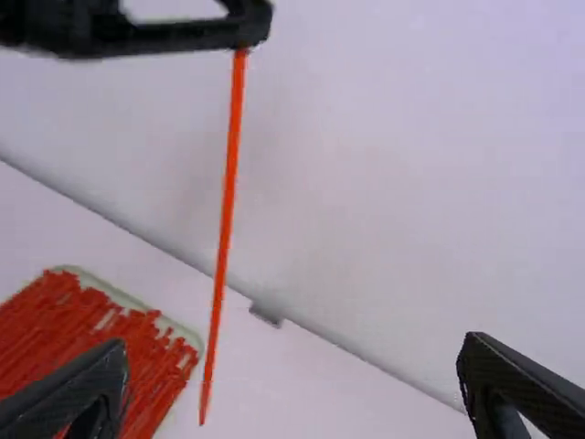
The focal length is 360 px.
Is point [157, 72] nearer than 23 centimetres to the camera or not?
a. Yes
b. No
b.
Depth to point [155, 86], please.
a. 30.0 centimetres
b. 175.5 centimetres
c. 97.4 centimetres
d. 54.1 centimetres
d.
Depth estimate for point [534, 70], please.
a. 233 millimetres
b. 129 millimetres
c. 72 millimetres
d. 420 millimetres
d.
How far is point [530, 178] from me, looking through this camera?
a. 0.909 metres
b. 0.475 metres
b.
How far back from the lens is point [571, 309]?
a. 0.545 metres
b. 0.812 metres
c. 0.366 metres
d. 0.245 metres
a.
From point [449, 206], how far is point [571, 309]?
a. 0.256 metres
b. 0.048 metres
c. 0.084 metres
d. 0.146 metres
a.
